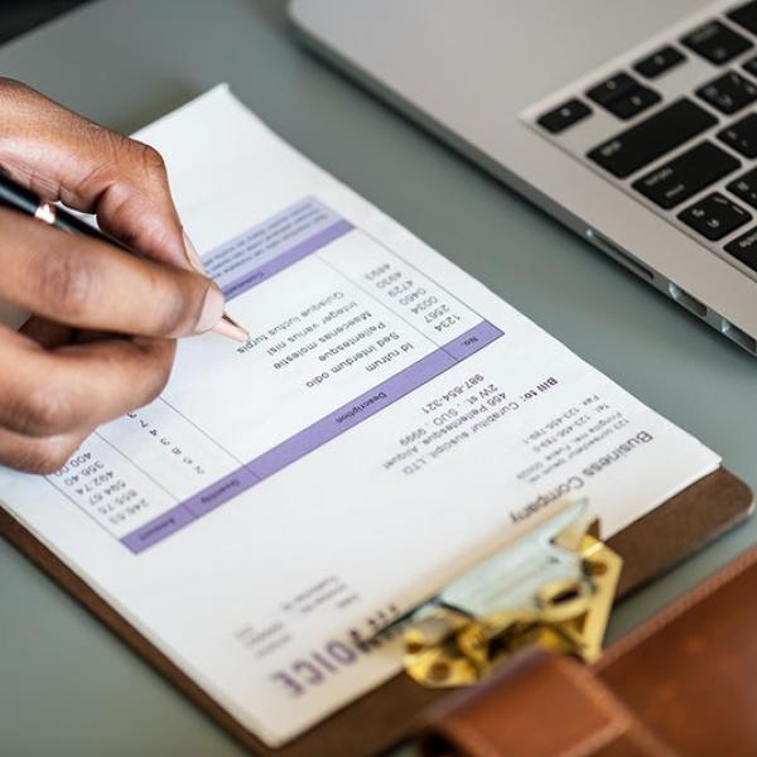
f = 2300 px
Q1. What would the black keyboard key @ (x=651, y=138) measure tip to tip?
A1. about 3.7 cm

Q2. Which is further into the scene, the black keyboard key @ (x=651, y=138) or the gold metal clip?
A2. the black keyboard key

